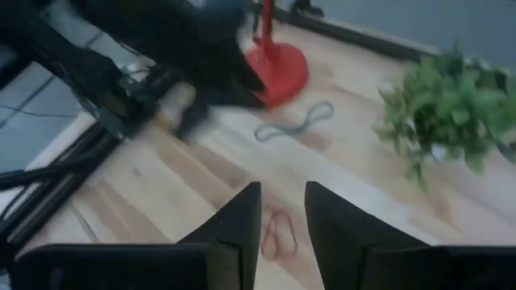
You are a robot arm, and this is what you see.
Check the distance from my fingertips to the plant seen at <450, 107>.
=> 9.0 inches
